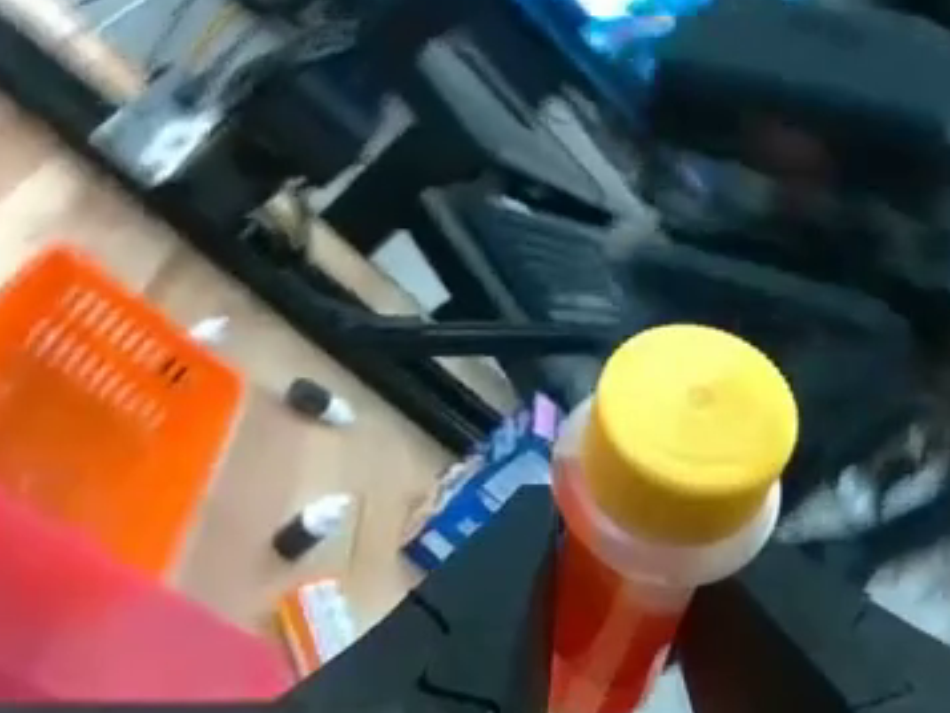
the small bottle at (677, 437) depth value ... 65mm
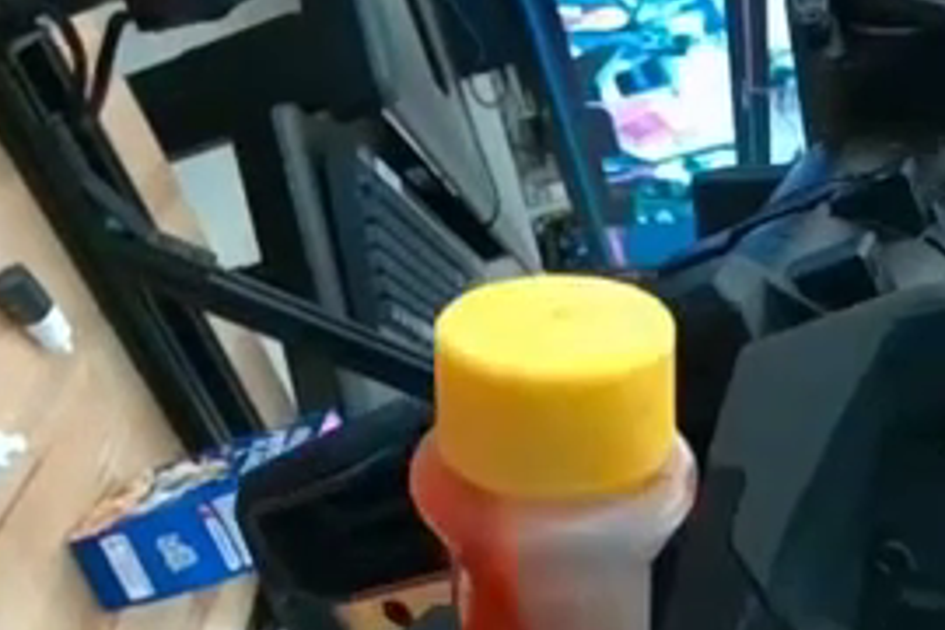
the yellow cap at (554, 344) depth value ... 83mm
